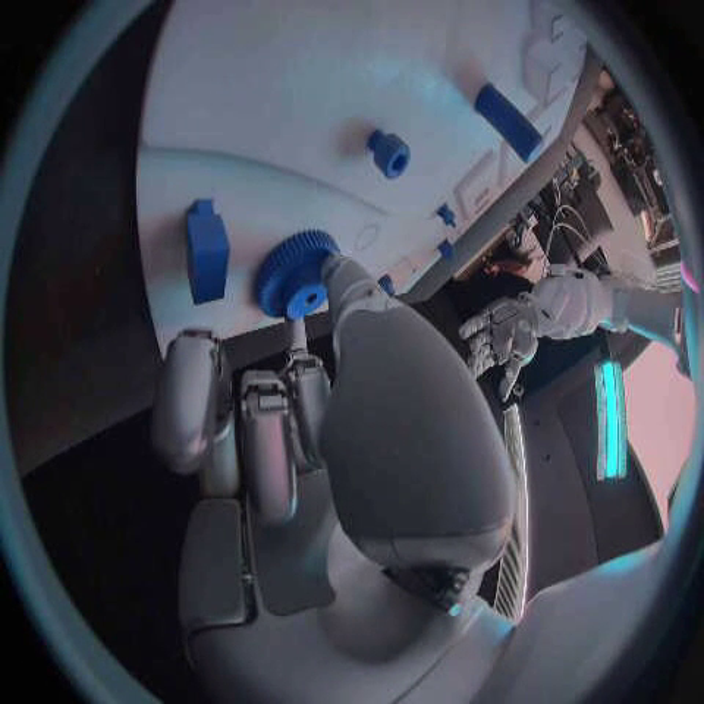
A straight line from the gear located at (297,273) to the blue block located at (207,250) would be 2.5 inches long.
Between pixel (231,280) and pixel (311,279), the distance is 1.8 inches.
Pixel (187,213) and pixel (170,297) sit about 1.6 inches from each other.
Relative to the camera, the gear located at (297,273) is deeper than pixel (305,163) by 1.8 inches.
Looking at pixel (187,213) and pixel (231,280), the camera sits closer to pixel (187,213).
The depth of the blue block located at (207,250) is 1.9 inches.
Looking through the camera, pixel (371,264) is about 7.6 inches away.
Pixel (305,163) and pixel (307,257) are 1.9 inches apart.
